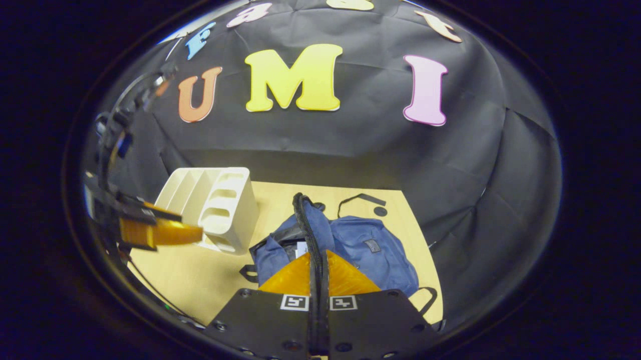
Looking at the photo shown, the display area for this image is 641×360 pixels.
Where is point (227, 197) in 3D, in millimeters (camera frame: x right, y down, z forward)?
(-266, 5, 438)

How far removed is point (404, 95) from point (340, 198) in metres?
0.522

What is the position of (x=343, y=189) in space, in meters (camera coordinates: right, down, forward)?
(0.118, -0.033, 0.734)

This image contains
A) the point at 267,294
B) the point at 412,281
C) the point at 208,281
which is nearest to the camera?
the point at 267,294

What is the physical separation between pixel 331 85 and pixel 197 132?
26.02 inches

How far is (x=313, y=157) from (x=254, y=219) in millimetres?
348

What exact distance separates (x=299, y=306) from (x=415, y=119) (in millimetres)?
628

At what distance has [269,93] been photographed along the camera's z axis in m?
0.479

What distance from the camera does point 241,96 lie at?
489 mm

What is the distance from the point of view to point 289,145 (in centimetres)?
60.9

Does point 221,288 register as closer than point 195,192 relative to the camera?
Yes

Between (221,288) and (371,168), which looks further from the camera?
(371,168)

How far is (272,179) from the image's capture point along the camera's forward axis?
75.4 cm

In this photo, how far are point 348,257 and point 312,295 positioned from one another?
375 mm

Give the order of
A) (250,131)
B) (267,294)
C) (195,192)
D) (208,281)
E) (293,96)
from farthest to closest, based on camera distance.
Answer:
1. (250,131)
2. (293,96)
3. (195,192)
4. (208,281)
5. (267,294)

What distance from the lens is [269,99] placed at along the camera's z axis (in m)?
0.495

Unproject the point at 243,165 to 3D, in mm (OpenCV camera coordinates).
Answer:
(-342, -158, 702)

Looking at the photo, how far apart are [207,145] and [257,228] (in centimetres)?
52.9

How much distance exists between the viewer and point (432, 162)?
0.542 metres

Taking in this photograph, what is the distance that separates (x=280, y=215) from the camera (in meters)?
0.598

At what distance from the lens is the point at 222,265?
40.6cm

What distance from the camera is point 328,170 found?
67.2cm
